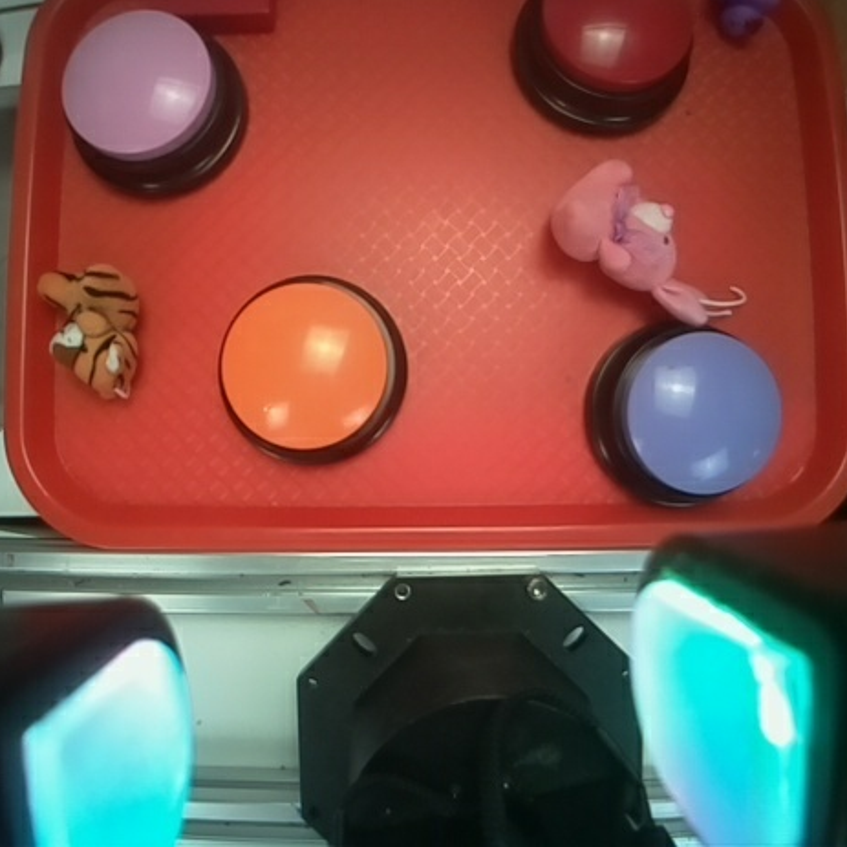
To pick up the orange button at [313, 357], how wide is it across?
Around 7.7 centimetres across.
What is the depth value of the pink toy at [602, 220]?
Its depth is about 25.6 centimetres.
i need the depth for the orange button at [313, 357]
Its depth is about 25.0 centimetres.
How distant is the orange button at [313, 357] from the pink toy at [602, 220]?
13.6 centimetres
